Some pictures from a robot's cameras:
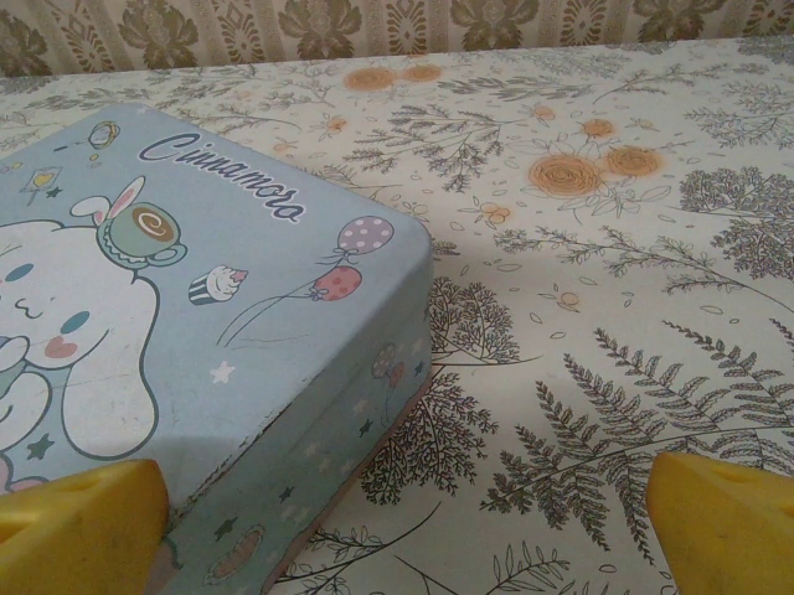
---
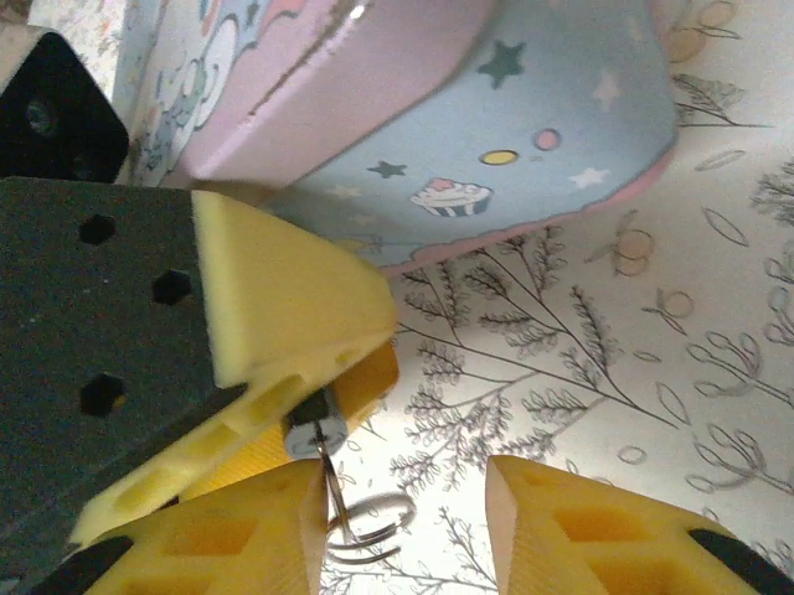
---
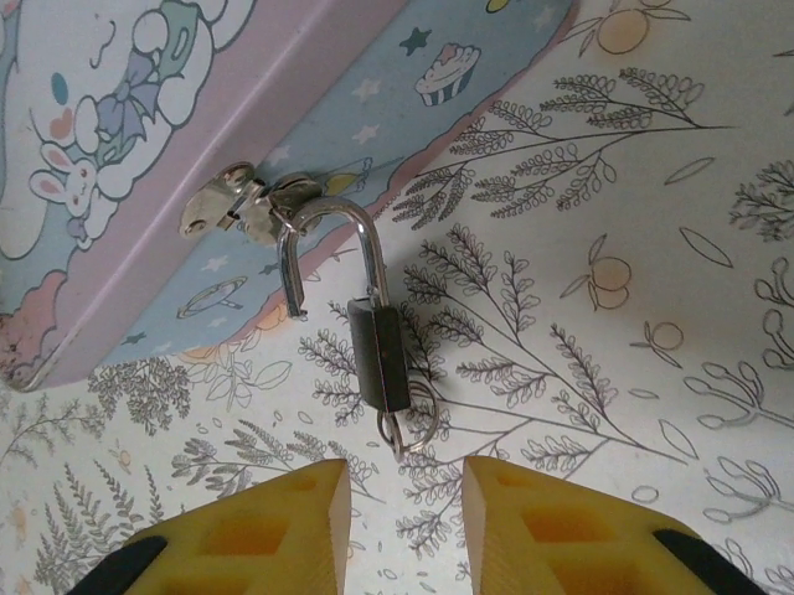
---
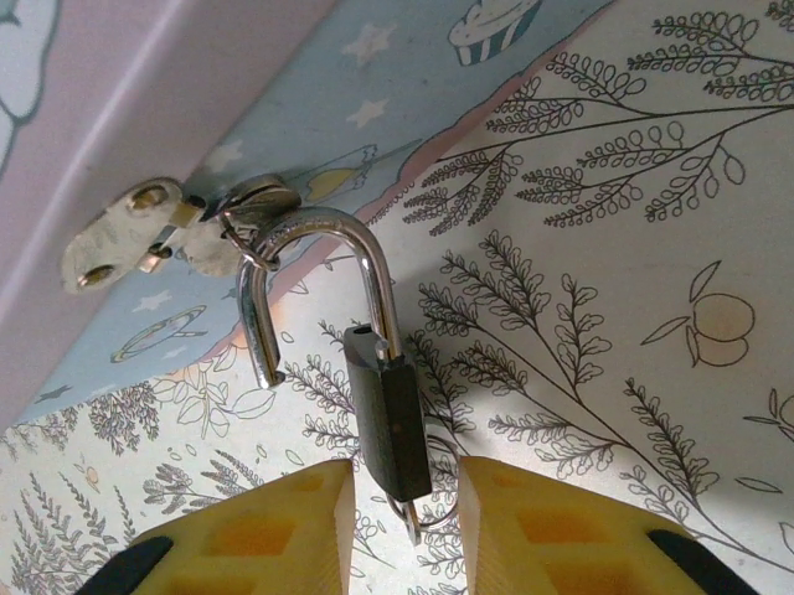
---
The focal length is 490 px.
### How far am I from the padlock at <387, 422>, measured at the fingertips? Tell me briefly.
About 0.5 inches straight-line.

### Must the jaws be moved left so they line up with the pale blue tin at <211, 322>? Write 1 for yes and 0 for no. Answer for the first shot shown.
1

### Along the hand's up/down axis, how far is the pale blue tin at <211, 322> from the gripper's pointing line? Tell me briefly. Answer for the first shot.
Jog 0.5 inches up.

